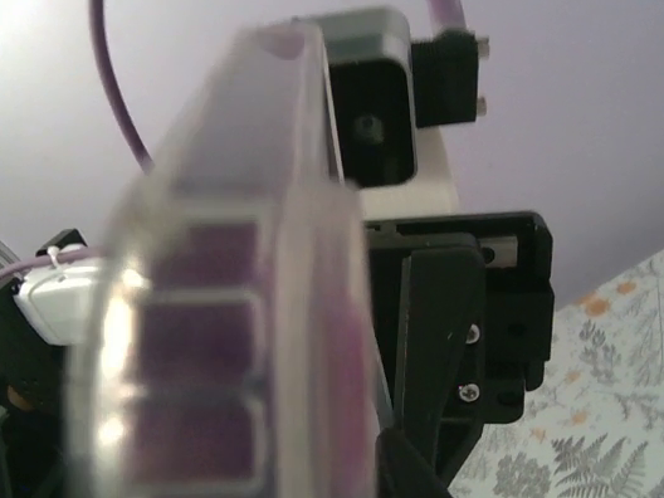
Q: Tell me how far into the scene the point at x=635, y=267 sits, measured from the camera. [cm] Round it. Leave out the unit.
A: 66
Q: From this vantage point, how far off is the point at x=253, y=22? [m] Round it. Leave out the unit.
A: 0.61
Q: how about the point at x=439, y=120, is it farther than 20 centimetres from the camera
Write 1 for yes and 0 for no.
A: 0
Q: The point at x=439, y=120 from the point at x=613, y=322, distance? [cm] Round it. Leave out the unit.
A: 57
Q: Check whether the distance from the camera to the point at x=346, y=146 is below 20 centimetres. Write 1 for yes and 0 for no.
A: 1
